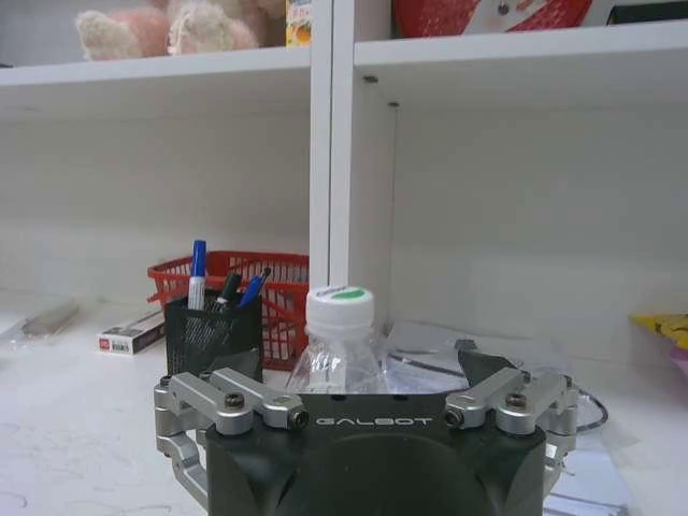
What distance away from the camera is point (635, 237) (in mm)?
527

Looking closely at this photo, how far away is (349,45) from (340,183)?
0.115 meters

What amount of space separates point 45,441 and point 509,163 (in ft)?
1.939

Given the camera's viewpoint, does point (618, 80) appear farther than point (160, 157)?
No

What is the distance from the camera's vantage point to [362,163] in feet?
1.345

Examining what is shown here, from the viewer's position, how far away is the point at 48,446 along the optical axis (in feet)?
1.190

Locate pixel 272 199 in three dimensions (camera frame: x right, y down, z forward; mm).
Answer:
(-103, -96, 653)

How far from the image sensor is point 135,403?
0.435 meters

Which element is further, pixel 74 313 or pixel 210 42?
pixel 74 313

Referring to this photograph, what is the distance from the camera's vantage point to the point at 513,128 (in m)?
0.543

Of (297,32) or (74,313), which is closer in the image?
(297,32)

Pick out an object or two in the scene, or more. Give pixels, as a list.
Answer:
- red basket (275, 282)
- black mesh pen cup (209, 323)

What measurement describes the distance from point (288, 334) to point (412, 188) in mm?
267

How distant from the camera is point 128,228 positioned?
0.739m

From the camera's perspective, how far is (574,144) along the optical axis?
0.527 metres

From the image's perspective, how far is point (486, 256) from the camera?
582 millimetres

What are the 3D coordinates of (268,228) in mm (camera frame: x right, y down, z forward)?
(-111, -52, 663)

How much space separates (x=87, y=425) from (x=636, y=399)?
0.571 metres
